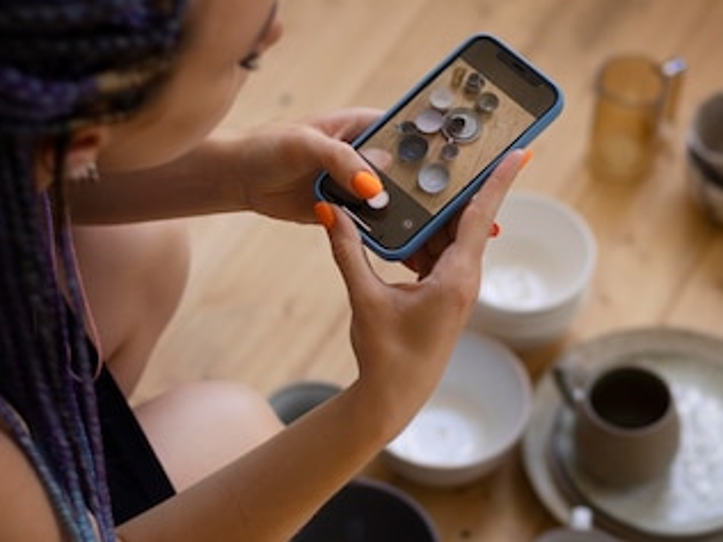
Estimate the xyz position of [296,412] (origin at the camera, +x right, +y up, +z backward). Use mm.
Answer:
(-60, -131, -1466)

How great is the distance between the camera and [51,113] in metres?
0.78

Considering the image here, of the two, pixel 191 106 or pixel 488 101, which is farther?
pixel 488 101

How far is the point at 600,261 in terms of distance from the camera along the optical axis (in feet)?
5.34

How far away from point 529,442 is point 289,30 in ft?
1.99

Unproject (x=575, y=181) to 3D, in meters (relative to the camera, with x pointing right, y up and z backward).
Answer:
(0.23, 0.10, -1.69)

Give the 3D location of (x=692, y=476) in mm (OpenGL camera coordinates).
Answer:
(306, -191, -1448)

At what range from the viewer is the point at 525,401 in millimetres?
1468

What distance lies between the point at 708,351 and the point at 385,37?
543mm

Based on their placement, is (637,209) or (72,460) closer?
(72,460)

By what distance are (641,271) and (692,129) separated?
163 millimetres

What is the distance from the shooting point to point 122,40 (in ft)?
2.54

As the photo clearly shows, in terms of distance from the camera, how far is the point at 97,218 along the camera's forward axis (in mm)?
1165

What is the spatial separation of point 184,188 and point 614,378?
48 centimetres

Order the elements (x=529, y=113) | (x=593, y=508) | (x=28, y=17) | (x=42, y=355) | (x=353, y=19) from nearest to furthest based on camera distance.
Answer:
(x=28, y=17)
(x=42, y=355)
(x=529, y=113)
(x=593, y=508)
(x=353, y=19)

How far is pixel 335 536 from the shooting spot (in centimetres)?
143

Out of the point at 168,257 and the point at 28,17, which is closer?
the point at 28,17

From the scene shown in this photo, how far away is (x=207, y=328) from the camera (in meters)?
1.59

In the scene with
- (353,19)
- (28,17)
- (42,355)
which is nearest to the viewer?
(28,17)

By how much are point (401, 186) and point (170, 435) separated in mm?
277

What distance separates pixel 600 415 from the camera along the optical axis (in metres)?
1.43

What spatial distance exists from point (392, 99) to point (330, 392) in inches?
16.4

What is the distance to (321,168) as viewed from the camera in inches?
43.7
